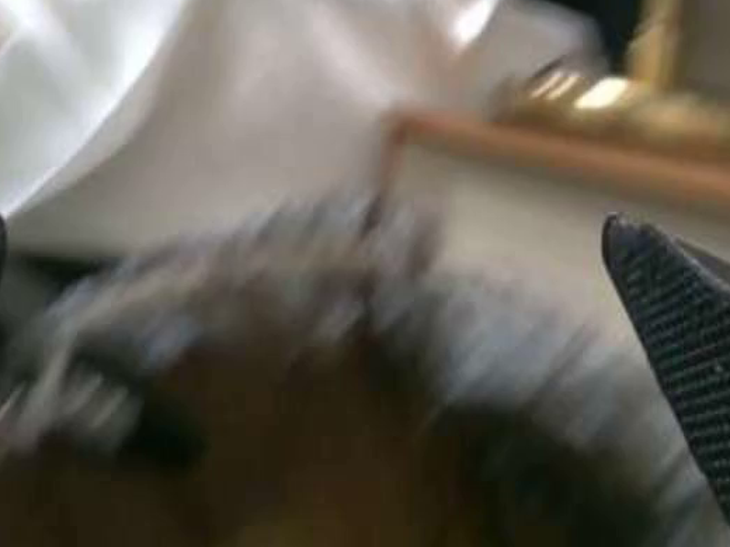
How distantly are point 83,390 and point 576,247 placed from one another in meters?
0.27

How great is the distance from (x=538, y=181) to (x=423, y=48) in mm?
189

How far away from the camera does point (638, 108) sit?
44.8cm

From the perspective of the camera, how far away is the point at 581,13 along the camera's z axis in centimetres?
70.1

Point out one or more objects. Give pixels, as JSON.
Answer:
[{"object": "bin", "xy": [303, 279]}, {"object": "brown paper bag", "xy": [274, 546]}]

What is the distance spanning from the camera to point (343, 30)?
0.54m

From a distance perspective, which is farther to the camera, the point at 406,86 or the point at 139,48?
the point at 406,86

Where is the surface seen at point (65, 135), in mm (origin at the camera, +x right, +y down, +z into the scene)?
(-169, -58, 360)

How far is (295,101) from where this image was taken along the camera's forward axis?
20.91 inches

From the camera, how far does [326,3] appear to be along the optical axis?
0.54m

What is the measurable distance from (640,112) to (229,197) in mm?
281

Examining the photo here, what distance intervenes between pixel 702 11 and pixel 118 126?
563 millimetres

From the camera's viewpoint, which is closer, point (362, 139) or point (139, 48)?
point (139, 48)

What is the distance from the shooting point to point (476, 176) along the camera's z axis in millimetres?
455

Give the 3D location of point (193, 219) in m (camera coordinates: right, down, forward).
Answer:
(-0.131, -0.030, 0.503)

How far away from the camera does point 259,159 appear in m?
0.52

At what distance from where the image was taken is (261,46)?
51.6 centimetres
